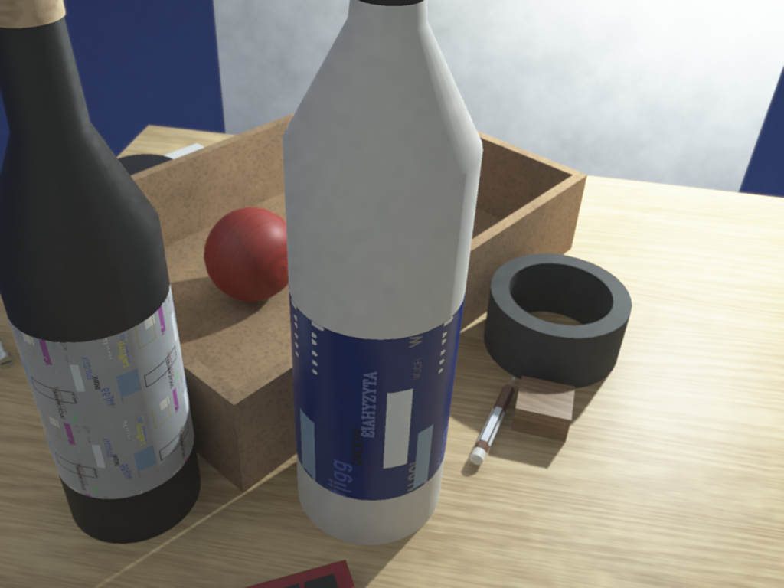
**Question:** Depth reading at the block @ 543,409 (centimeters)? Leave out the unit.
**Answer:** 51.3

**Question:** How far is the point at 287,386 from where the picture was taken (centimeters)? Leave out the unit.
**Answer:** 46.0

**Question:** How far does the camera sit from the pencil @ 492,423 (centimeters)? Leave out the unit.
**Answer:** 51.8

